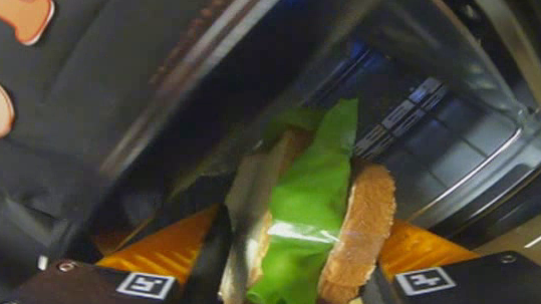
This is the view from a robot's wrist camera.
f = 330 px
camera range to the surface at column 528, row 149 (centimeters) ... 13.1
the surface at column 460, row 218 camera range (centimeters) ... 15.6
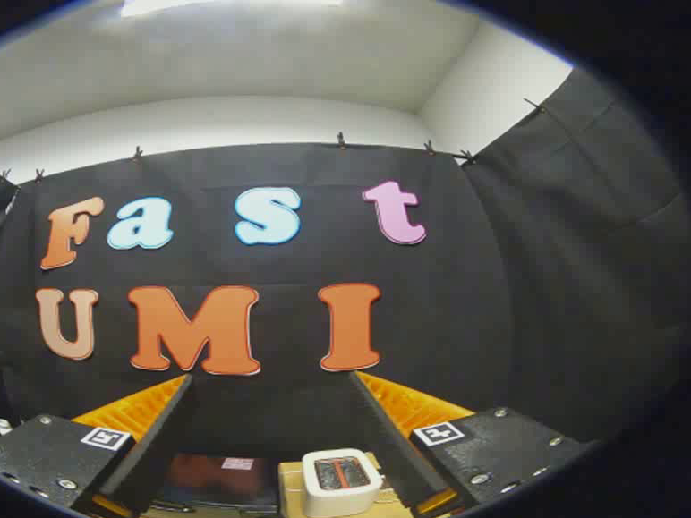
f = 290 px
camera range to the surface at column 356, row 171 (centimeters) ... 102.6
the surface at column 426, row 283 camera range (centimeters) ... 92.5
